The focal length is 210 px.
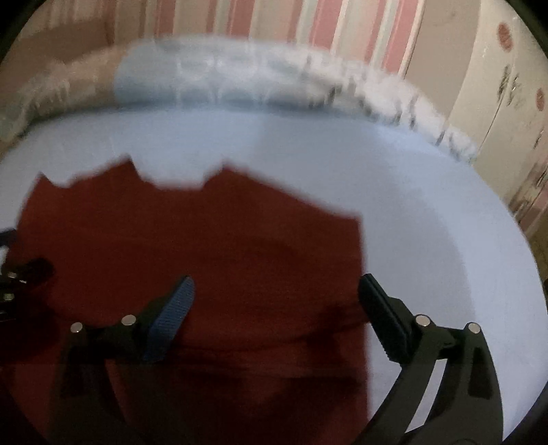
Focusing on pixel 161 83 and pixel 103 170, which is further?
pixel 161 83

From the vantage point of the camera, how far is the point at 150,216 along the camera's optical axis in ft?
0.591

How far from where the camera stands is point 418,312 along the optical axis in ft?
0.521

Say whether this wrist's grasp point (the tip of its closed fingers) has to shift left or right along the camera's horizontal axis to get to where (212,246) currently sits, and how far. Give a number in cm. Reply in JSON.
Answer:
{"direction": "left", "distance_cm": 5.0}

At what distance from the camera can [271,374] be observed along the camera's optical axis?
106mm

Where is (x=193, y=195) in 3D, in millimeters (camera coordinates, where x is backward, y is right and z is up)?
(-206, -82, 23)

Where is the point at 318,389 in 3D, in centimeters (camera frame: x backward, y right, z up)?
(-10.2, 2.9, -11.1)

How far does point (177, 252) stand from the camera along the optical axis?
6.27 inches

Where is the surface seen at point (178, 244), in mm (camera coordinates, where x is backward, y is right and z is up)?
(-165, -80, -22)

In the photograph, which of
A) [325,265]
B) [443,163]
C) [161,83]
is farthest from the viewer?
[443,163]

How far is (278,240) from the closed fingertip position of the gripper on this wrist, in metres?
0.052

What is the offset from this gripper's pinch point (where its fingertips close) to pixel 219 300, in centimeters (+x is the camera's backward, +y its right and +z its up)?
(-0.3, -3.8, -1.8)

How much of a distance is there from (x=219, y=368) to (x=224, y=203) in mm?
148

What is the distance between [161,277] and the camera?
0.468 feet

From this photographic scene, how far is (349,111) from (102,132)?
56.3 centimetres

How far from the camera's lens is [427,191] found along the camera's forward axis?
0.307 meters

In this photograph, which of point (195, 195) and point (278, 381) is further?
point (195, 195)

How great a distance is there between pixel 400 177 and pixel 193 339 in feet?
1.222

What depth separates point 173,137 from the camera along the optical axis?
301mm

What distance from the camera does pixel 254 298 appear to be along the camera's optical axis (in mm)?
136

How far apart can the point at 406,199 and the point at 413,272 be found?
0.136m

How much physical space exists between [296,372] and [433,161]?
1.804 ft

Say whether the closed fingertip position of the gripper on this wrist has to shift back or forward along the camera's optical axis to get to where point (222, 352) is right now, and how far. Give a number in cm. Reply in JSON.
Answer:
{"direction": "back", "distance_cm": 1.9}

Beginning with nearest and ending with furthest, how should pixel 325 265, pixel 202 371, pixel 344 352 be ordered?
pixel 202 371, pixel 344 352, pixel 325 265

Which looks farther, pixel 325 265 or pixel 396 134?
pixel 396 134

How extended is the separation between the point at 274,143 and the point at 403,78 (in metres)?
1.472

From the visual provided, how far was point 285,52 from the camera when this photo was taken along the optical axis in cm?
48.6
